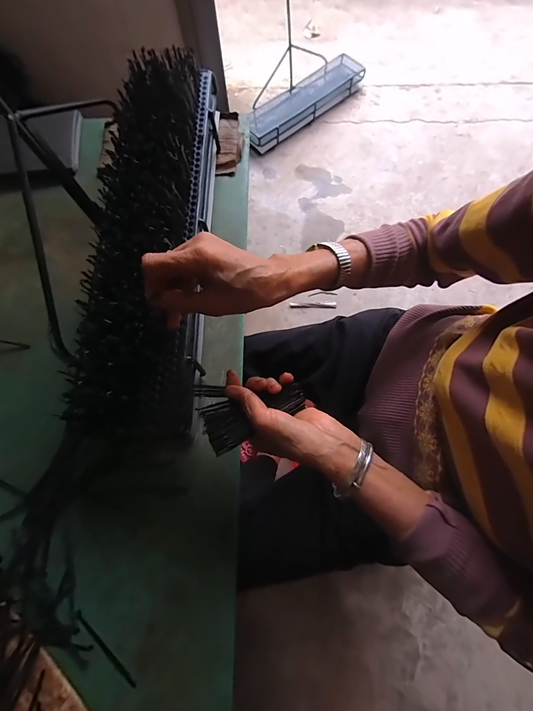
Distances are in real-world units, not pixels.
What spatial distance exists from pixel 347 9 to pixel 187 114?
7.619 feet

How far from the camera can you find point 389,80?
1.542 metres

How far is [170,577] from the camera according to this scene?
398mm

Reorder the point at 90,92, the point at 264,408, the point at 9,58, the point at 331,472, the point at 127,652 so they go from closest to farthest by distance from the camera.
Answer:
the point at 331,472 → the point at 264,408 → the point at 127,652 → the point at 9,58 → the point at 90,92

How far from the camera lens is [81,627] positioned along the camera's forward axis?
0.384m

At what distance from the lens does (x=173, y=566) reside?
40.3 cm

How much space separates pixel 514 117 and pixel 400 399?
1.869m

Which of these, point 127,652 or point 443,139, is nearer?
point 127,652

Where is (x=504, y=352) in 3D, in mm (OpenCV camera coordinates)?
(195, -3, 253)

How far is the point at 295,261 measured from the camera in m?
0.318

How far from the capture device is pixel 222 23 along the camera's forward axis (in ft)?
5.844

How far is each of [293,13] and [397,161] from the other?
124.3cm

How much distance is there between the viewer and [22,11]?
109.0 cm

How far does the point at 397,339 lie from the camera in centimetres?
44.9

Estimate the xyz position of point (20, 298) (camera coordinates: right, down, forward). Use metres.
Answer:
(-0.415, -0.096, 0.522)

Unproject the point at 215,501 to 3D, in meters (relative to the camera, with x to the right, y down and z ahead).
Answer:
(-0.069, 0.199, 0.420)

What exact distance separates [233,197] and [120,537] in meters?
0.572

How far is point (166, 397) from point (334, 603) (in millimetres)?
872

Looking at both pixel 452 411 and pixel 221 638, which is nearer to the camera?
pixel 452 411

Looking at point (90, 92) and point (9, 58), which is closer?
point (9, 58)

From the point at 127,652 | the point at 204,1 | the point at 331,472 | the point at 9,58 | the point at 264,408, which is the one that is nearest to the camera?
the point at 331,472

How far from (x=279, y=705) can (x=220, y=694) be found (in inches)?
26.02

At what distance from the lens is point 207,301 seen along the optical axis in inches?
11.31
